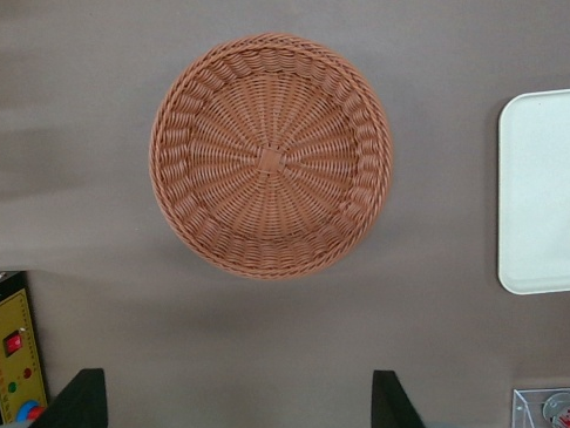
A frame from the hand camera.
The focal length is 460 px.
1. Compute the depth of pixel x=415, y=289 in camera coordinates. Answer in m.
0.633 m.
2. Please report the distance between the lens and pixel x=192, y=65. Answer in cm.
52.9 cm.
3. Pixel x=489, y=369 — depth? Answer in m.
0.653 m.
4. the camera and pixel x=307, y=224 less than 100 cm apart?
Yes.
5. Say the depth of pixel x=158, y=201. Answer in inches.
22.2 in.
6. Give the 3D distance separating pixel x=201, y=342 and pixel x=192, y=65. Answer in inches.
15.1 in.
